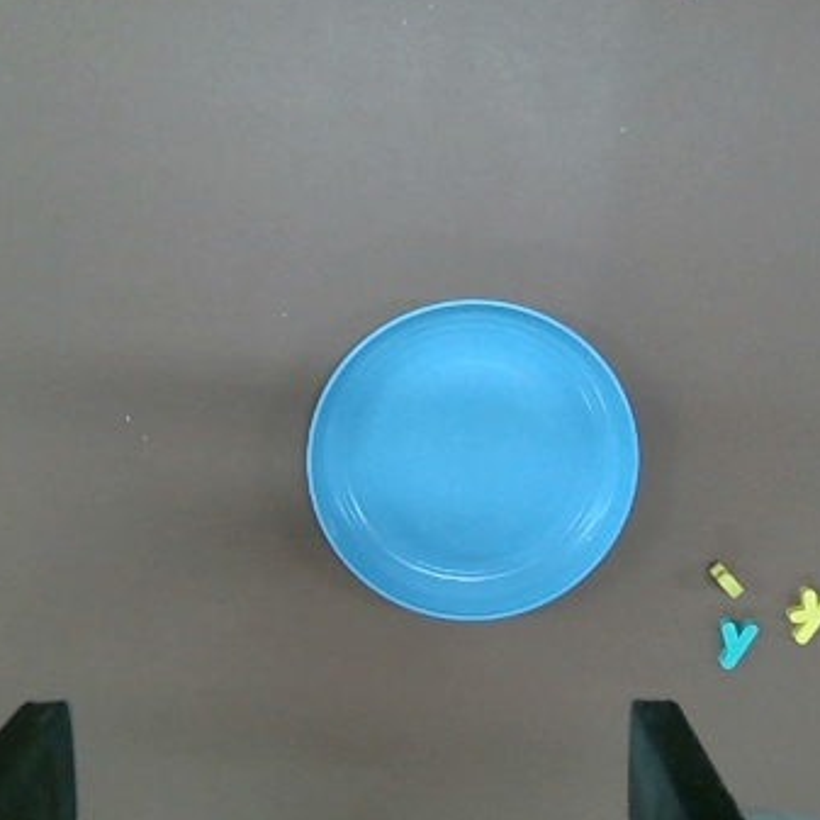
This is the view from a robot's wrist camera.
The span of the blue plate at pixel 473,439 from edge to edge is 19.5 centimetres.
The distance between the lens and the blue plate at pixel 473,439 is 58.1 centimetres.
